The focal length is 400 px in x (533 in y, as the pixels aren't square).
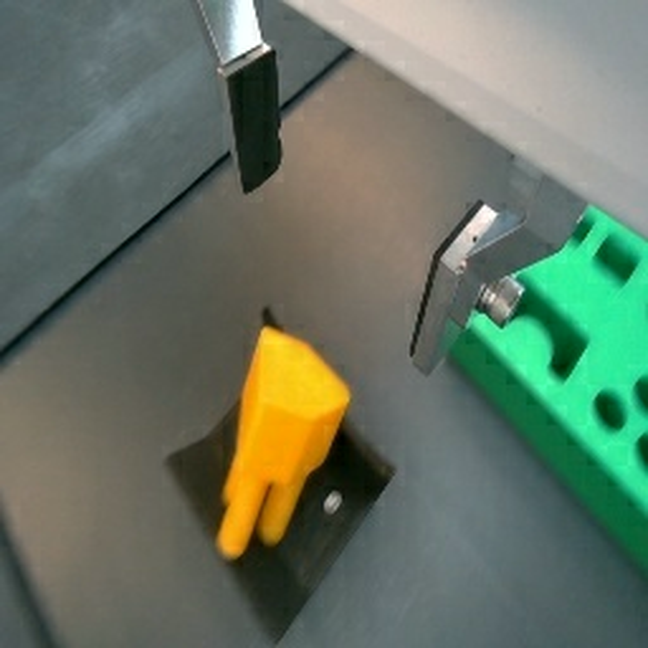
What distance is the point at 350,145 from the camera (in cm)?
42.1

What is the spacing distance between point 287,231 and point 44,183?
21.5 cm

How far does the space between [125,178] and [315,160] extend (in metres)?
0.186

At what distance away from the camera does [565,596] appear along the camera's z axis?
28.0 cm

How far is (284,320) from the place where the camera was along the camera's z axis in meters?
0.355

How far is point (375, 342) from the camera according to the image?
347 millimetres

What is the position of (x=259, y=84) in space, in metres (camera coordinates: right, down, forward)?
(-0.021, -0.066, 0.145)

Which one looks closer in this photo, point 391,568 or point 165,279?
point 391,568

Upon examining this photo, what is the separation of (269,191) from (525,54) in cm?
35.6

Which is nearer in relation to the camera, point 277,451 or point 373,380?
point 277,451

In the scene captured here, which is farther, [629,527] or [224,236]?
[224,236]

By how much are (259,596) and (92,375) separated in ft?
0.671

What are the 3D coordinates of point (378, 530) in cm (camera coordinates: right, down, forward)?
(4.6, 11.7, 29.6)

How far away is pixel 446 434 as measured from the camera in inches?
12.57

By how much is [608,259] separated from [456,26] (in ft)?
1.136

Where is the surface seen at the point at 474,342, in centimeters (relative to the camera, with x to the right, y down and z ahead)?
(12.2, 1.1, 30.5)

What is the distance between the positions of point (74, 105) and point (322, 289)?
251 mm

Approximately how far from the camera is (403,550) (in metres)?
0.292

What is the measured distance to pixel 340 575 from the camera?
287 mm

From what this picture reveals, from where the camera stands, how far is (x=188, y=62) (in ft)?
1.260

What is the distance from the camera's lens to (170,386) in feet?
1.100

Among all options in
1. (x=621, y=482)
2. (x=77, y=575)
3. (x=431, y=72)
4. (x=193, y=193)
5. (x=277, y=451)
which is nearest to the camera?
(x=431, y=72)

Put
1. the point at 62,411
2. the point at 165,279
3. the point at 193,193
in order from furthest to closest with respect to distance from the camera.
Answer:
the point at 193,193 → the point at 165,279 → the point at 62,411
